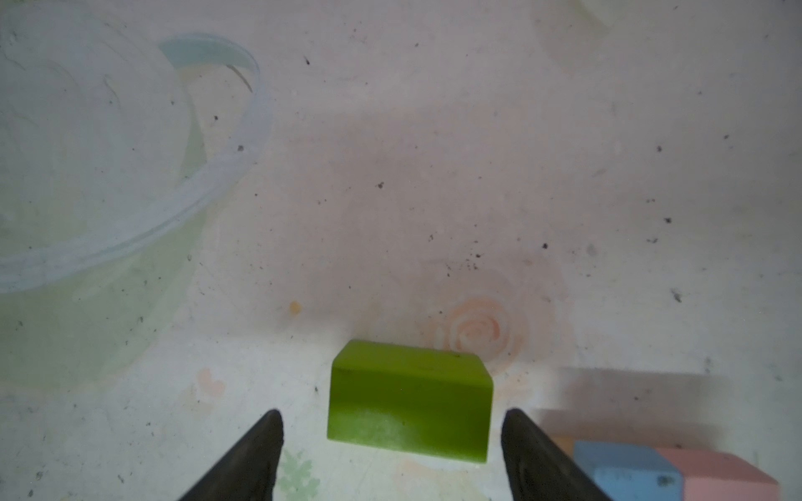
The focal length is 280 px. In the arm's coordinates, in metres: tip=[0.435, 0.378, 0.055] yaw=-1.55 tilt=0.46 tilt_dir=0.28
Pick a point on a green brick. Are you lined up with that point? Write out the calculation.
Green brick: pixel (410, 403)
Spot straight below the gripper: (393, 409)
Offset right in the image: about 0.006 m
Offset up in the image: about 0.003 m
Image right, in the arm's axes = (cos(yaw), sin(yaw)) = (cos(-1.55), sin(-1.55)) = (0.021, -1.000)
Image up, in the arm's axes = (-sin(yaw), cos(yaw)) = (1.000, 0.021)
Move = offset right * image right + offset up * image up = 0.006 * (0.021, -1.000) + 0.003 * (1.000, 0.021) = (0.003, -0.006) m
New position = tip + move = (0.435, 0.378) + (0.003, -0.006) = (0.438, 0.372) m
Distance to move = sqrt(0.003^2 + (-0.006)^2) = 0.007 m
Lined up (within 0.02 m)? 0.007 < 0.02, so yes
